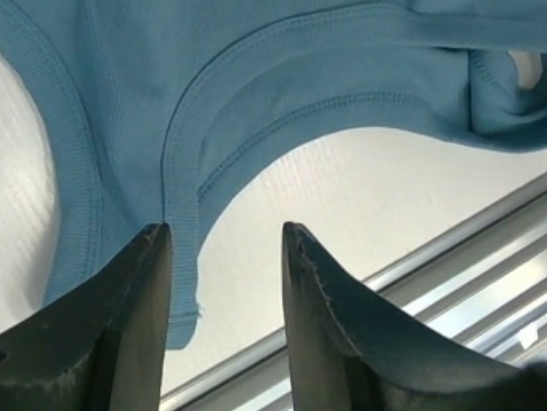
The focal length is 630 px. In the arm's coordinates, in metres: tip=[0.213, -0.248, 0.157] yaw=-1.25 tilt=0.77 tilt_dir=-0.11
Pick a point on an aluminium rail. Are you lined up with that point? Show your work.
Aluminium rail: pixel (533, 204)
Spot straight below the gripper: (116, 151)
Offset right in the picture: about 0.262 m
Offset up in the picture: about -0.056 m
Picture right, in the arm's axes = (cos(yaw), sin(yaw)) = (cos(-1.25), sin(-1.25)) = (0.315, -0.949)
Picture up, in the arm's axes = (-sin(yaw), cos(yaw)) = (0.949, 0.315)
Move = offset right * picture right + offset up * picture up = 0.262 * (0.315, -0.949) + (-0.056) * (0.949, 0.315) = (0.029, -0.266) m
New position = tip + move = (0.213, -0.248) + (0.029, -0.266) = (0.242, -0.514) m
Length of the move = sqrt(0.029^2 + (-0.266)^2) = 0.268 m
Lined up (within 0.02 m)? 0.268 >= 0.02, so no
